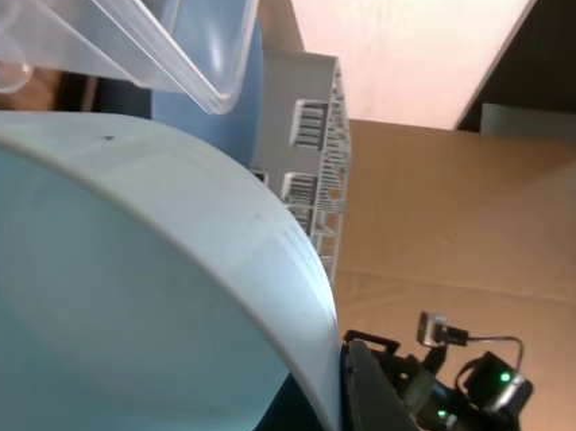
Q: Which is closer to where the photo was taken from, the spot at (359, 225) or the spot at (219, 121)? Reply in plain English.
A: The spot at (219, 121).
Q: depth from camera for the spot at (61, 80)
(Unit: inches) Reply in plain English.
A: The spot at (61, 80) sits about 9.4 inches away.
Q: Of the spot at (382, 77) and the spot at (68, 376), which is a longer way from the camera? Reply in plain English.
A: It's the spot at (382, 77).
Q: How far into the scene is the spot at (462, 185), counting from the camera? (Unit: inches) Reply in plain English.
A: It's roughly 43.1 inches from the lens.
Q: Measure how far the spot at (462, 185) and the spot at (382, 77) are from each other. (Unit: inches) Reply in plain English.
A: roughly 15.0 inches
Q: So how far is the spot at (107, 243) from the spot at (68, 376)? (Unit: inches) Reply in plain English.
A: That's roughly 2.0 inches.
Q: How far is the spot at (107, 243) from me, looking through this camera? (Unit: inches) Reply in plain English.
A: That's 4.9 inches.
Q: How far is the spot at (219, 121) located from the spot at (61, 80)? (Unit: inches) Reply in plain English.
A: About 7.0 inches apart.
